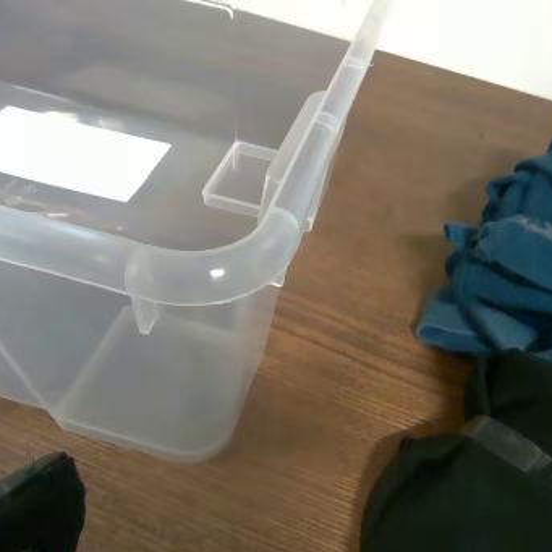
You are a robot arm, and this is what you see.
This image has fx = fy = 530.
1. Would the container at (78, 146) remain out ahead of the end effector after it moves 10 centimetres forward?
yes
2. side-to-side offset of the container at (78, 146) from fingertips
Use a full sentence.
Relative to the jaws, the side-to-side position of the container at (78, 146) is 18.0 centimetres to the left.
